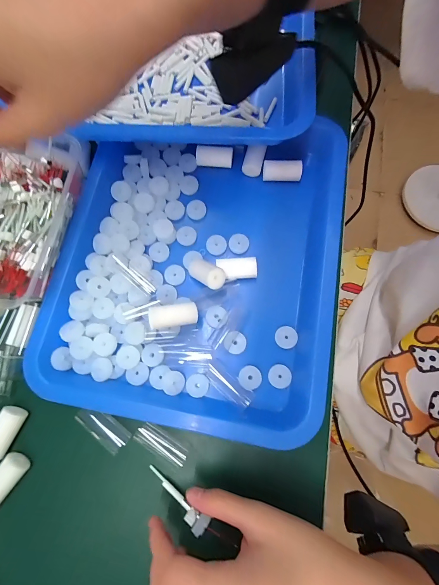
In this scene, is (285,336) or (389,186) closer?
(285,336)

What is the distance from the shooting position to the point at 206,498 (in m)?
0.205

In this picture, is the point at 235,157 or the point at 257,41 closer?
the point at 257,41

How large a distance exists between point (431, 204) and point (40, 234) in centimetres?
132.2

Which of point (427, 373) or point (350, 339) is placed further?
point (350, 339)

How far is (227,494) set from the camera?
0.206 metres

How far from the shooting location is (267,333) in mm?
262

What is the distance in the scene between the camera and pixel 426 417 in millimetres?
301

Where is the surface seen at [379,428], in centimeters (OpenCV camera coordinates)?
(22.3, 19.0, 37.2)

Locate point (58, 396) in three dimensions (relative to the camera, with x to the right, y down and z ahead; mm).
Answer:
(-137, 88, 226)

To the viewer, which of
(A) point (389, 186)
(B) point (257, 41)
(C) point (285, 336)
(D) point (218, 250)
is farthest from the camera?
(A) point (389, 186)

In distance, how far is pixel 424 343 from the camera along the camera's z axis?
29.1 centimetres

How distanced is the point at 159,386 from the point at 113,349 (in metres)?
0.057

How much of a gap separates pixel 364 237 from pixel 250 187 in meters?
1.066

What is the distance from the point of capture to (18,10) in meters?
0.113

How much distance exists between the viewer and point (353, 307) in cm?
41.1

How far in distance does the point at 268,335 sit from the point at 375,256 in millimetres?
304

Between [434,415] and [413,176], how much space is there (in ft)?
3.741

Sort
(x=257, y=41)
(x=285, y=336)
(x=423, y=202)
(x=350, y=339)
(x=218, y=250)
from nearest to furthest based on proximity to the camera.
(x=257, y=41) < (x=285, y=336) < (x=218, y=250) < (x=350, y=339) < (x=423, y=202)

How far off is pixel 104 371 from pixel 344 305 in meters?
0.360

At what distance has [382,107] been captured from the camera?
113.3cm

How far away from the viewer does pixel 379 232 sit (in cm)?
116.5

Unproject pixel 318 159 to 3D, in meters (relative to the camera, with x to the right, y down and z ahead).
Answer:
(0.106, -0.143, 0.287)
